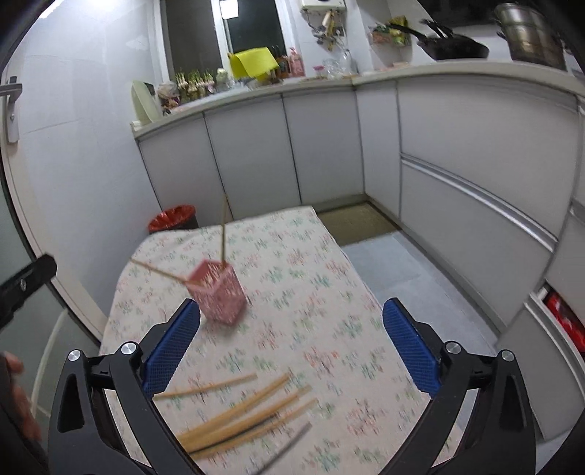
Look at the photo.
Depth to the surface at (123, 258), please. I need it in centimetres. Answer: About 71.3 centimetres
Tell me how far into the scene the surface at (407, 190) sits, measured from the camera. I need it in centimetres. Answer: About 89.1 centimetres
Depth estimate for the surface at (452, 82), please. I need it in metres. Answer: About 0.417 metres
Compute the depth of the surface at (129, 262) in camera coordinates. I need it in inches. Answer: About 22.6 inches
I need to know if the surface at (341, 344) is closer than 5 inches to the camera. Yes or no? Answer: No
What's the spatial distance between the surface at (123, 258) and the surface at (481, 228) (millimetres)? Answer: About 1279 millimetres
